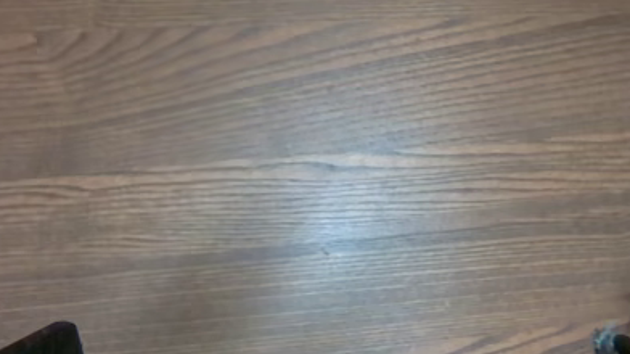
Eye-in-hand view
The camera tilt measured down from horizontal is 79 deg.
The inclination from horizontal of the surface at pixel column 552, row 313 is 0 deg.
